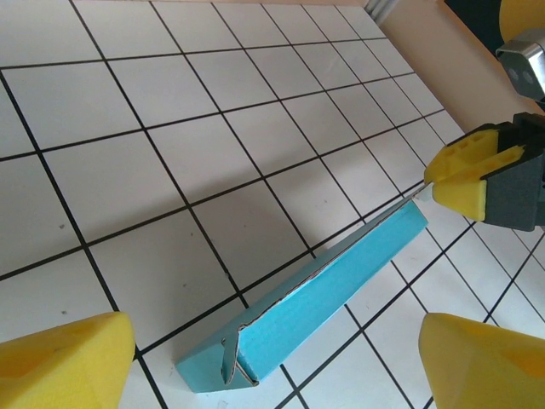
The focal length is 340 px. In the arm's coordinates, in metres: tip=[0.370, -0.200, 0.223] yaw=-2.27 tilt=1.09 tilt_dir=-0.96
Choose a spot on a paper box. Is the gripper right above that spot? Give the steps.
Paper box: pixel (249, 348)
Where the gripper would land: (154, 385)
Error right in the image ≈ 0.025 m
Error up in the image ≈ 0.009 m
Image right, in the arm's axes = (cos(yaw), sin(yaw)) = (cos(-2.27), sin(-2.27)) = (-0.644, -0.765)
Image up, in the arm's axes = (-sin(yaw), cos(yaw)) = (0.765, -0.644)
Move = error right × image right + error up × image up = 0.025 × (-0.644, -0.765) + 0.009 × (0.765, -0.644) = (-0.009, -0.025) m
Target = tip + move = (0.370, -0.200) + (-0.009, -0.025) = (0.361, -0.225) m
Length of the move = √((-0.009)² + (-0.025)²) = 0.027 m
Lined up (within 0.02 m)? 0.027 ≥ 0.02, so no
